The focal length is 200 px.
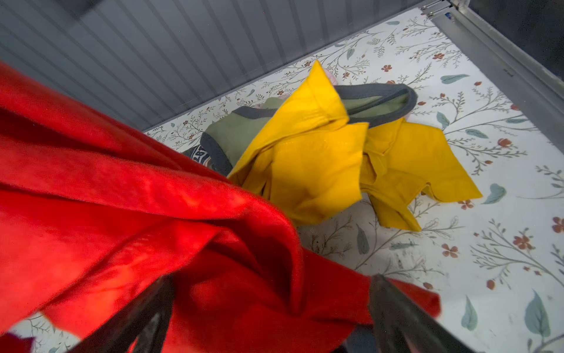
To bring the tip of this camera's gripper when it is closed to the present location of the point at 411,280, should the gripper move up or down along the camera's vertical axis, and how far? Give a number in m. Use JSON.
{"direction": "down", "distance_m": 0.058}

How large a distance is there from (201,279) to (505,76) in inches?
17.53

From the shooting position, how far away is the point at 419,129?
10.14 inches

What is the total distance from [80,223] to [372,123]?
10.42 inches

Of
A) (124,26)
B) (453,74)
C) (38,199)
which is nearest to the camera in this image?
(38,199)

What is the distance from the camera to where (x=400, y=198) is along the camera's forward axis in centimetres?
23.5

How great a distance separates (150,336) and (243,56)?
0.561 m

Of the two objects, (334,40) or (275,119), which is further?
(334,40)

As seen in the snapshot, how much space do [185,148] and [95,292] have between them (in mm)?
466

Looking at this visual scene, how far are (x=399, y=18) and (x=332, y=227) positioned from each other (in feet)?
1.420

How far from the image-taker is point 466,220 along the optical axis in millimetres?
214

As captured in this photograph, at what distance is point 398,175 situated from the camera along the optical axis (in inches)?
9.60

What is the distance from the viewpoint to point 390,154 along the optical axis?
25.4cm

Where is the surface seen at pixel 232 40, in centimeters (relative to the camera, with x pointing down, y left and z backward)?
(-30.2, 9.7, -48.6)

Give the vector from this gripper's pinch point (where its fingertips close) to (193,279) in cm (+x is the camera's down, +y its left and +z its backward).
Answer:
(-0.1, 3.7, -0.2)

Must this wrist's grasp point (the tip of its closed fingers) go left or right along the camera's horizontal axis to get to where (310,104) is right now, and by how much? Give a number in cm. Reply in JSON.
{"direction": "right", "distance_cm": 3.6}

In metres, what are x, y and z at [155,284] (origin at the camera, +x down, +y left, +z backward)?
(0.043, 0.048, -0.082)

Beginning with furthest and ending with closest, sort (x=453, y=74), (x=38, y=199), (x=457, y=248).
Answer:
(x=453, y=74), (x=457, y=248), (x=38, y=199)

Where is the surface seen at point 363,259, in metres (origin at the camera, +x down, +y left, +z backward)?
(0.098, -0.109, -0.236)

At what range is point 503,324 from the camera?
0.171 metres

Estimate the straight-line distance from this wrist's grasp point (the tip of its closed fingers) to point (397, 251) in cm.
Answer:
20.0

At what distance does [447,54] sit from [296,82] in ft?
0.865

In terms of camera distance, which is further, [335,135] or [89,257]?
[335,135]

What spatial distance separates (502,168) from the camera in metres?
0.222

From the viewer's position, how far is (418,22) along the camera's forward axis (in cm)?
37.9

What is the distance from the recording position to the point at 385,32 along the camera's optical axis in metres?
0.404

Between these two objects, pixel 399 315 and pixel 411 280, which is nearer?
pixel 399 315
